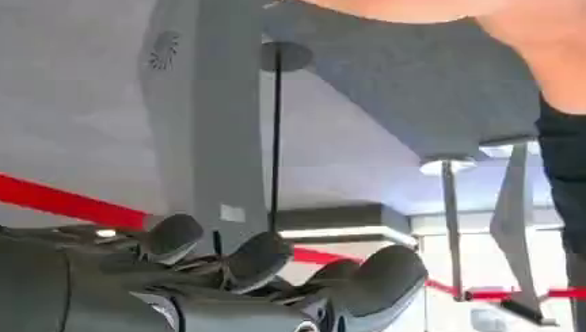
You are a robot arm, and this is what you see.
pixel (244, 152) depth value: 1229 millimeters.
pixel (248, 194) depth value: 1208 millimeters.
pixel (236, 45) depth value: 1286 millimeters.
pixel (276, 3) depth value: 2112 millimeters.
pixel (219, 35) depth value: 1253 millimeters.
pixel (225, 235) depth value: 1134 millimeters.
